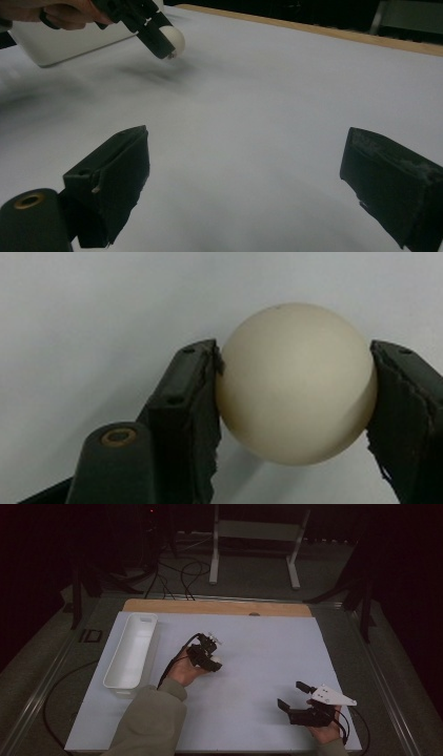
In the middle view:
* **depth offset pixel (172, 321) relative to the cream-white ball at (293, 383) (cm):** 7.9
* **depth offset pixel (347, 502) relative to pixel (278, 383) (cm):** 6.4
* **pixel (4, 335) depth estimate (cm):** 15.6
* **line length pixel (172, 347) to pixel (4, 335) (cm):** 6.5
* **lens-to-pixel (54, 254) distance (cm):** 16.1
